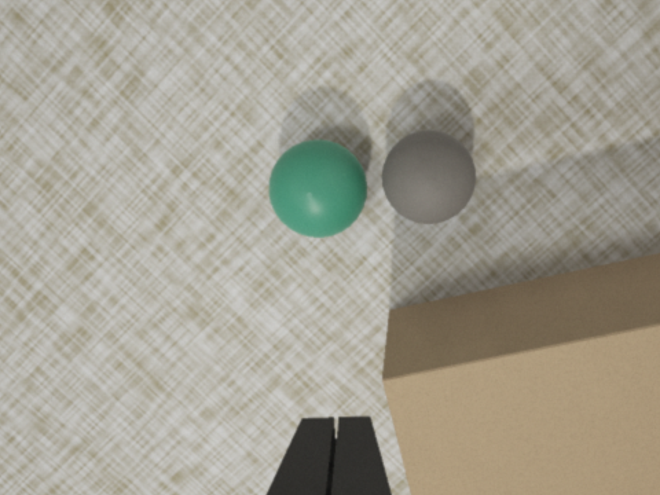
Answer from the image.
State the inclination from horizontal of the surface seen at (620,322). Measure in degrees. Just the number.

90

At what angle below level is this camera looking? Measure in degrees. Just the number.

75

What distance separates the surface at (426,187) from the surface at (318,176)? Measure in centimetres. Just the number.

5.8

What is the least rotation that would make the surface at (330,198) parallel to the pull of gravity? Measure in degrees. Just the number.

67

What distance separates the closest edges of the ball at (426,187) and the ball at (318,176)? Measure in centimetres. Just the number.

0.9

